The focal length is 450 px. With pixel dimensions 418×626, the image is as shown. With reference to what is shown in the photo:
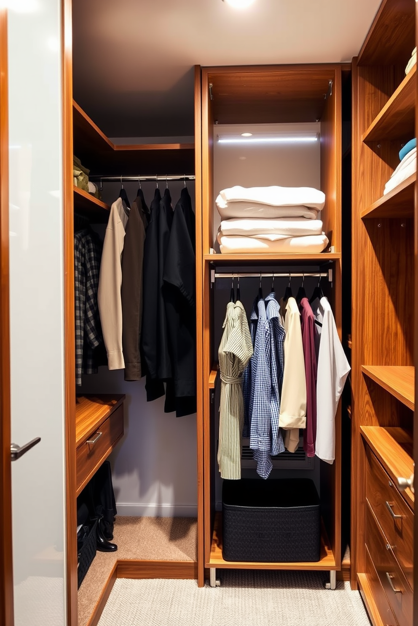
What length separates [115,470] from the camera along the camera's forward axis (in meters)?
2.77

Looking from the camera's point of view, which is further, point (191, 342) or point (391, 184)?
point (191, 342)

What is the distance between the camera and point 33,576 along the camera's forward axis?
3.94 feet

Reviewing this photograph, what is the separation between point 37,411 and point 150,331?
96 centimetres

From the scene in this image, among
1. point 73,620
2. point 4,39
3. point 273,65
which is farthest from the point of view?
point 273,65

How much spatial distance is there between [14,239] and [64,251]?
1.08 feet

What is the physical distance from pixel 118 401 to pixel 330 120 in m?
1.78

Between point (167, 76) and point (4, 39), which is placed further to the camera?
point (167, 76)

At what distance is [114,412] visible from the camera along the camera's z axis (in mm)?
2377

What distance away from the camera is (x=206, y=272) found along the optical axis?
6.93ft

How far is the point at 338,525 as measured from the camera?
2057mm

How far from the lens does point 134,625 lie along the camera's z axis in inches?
74.1

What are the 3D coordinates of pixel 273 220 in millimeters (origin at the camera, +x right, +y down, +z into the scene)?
(292, -422, 2031)

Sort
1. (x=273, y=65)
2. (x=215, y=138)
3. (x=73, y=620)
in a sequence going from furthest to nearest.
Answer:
1. (x=215, y=138)
2. (x=273, y=65)
3. (x=73, y=620)

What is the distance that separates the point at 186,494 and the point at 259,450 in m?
1.00

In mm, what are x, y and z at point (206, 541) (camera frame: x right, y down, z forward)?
(-11, 1076, 2104)

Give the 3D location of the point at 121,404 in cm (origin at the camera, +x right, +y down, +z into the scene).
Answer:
(-50, 52, 254)

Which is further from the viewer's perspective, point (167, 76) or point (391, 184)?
point (167, 76)

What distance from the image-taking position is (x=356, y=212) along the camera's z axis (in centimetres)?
199

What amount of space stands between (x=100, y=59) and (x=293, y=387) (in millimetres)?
1646

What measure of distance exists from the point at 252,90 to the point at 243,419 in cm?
156

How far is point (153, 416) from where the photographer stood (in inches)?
108

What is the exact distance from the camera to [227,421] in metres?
2.01
